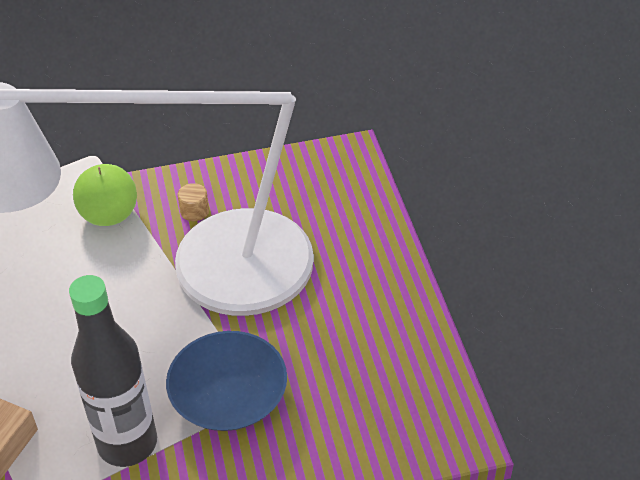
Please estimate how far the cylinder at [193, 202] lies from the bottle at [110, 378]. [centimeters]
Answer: It's about 35 centimeters.
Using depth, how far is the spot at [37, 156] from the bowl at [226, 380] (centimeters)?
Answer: Estimated: 30 centimeters.
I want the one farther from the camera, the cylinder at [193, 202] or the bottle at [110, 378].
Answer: The cylinder is farther.
